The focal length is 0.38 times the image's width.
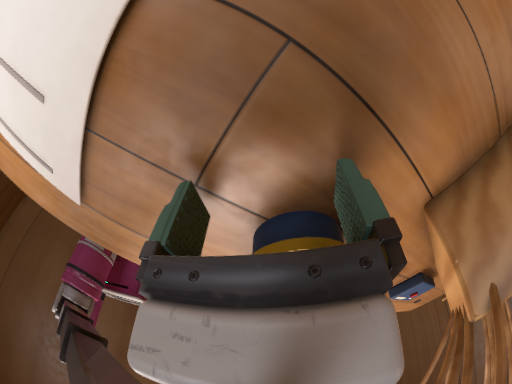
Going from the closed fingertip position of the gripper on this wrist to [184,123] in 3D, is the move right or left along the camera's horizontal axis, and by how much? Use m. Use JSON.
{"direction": "left", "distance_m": 0.052}

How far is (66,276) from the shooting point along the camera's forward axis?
506mm

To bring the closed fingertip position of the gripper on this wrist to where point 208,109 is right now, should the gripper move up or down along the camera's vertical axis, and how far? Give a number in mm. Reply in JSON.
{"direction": "up", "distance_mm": 48}

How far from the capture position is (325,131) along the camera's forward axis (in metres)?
0.112

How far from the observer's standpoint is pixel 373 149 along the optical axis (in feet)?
0.382

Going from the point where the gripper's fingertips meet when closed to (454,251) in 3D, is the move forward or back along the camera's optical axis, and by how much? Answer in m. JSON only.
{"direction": "back", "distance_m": 0.032}

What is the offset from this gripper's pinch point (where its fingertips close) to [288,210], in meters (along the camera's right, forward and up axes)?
(0.021, 0.030, -0.016)

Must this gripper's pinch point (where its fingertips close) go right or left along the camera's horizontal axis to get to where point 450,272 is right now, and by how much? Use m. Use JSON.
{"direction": "right", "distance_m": 0.189}

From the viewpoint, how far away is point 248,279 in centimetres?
6.1

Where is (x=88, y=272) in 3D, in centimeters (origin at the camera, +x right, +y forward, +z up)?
(-74.9, 58.7, -36.0)

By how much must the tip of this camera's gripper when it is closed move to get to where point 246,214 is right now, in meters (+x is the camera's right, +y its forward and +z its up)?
(-0.015, 0.035, -0.020)

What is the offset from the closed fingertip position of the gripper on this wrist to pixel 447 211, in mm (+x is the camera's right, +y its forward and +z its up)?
(176, -11, -19)

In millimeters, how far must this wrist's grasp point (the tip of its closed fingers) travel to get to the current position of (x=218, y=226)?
73

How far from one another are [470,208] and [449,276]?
0.280ft

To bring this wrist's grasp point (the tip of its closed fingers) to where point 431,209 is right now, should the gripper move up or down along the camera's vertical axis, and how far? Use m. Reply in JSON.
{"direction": "down", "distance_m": 0.018}

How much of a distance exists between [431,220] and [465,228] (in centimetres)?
4.0

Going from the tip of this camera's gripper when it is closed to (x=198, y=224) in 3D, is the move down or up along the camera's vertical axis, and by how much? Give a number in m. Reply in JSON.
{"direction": "down", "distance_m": 0.023}

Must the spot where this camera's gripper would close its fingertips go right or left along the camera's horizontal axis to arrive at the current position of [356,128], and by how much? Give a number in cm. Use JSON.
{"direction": "right", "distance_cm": 5.7}

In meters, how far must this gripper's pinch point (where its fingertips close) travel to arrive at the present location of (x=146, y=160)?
0.094
